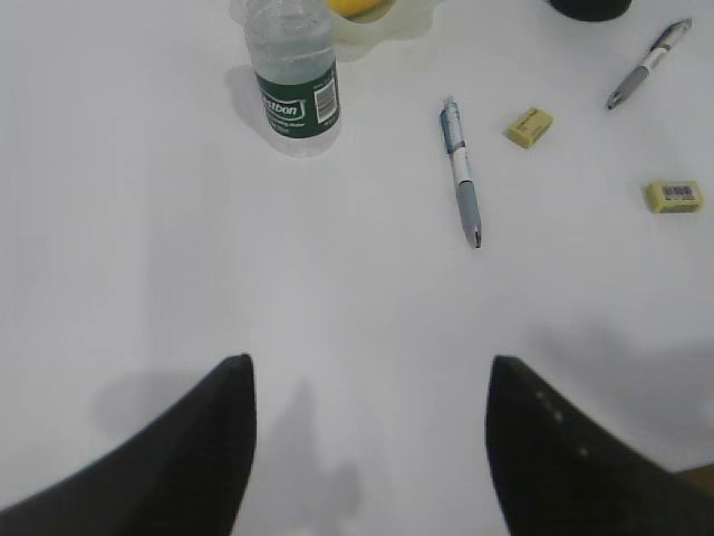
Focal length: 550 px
How close are the fingertips to the bottle at (x=288, y=32), distance-wise? In cm, please. Roughly is fine. Write numbers in words.
Answer: Twenty-nine centimetres.
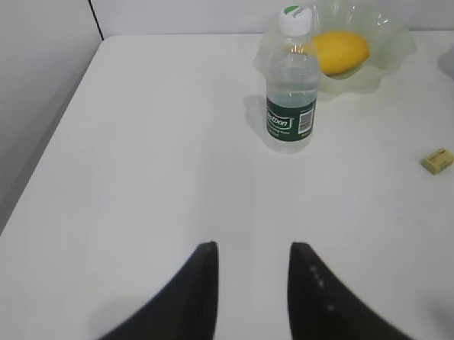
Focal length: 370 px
How close are the fingertips to the yellow eraser, distance-wise? In cm, please. Roughly is fine. Write numbers in words.
Answer: Thirty-nine centimetres.
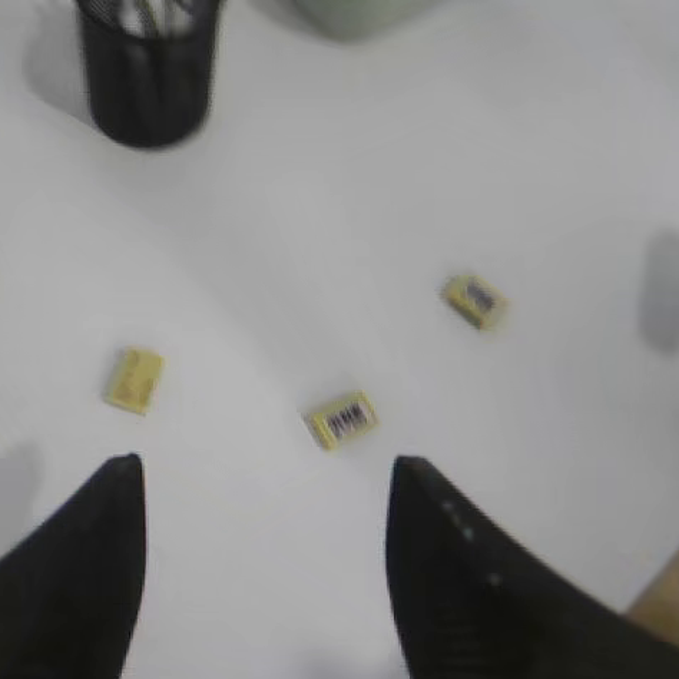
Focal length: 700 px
How close are the fingertips to the yellow eraser at (x=138, y=373), distance-wise? In cm, please. Roughly is fine. Write numbers in words.
Answer: Twenty-six centimetres.
